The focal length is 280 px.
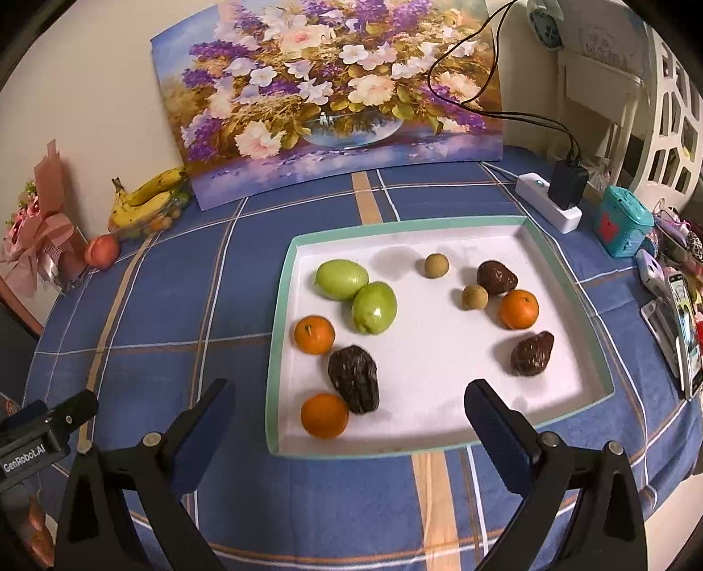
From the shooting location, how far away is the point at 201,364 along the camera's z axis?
0.822 feet

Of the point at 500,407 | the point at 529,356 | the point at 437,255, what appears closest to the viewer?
the point at 500,407

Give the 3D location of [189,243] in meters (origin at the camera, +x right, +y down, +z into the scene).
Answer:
(-0.267, -0.073, 0.393)

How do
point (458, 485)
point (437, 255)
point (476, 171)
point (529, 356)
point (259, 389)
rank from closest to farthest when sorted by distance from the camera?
point (458, 485) < point (529, 356) < point (259, 389) < point (437, 255) < point (476, 171)

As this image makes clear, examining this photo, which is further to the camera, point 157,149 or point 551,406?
point 157,149

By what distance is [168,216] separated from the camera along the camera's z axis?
44.5 cm

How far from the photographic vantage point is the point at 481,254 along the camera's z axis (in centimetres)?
29.0

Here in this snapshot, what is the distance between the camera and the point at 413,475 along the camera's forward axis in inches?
6.49

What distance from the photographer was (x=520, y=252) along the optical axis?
285mm

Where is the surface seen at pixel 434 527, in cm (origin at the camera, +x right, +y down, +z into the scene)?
(6.2, 17.4, 13.3)

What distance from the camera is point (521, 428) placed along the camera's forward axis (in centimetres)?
6.5

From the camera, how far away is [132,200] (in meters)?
0.43

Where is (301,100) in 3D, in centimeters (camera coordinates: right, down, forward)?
(-7.9, -30.1, 36.6)

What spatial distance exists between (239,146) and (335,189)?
0.621ft

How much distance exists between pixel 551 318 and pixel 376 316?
0.18 metres

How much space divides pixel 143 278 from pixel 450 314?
1.509 ft

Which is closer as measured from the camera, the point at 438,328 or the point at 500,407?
the point at 500,407

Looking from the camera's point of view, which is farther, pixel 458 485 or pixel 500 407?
pixel 458 485

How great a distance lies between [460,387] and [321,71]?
46.7cm

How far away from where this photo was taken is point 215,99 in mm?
340

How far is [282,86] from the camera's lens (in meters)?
0.35

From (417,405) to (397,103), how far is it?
1.429 ft

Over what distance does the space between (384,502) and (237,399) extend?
157 mm
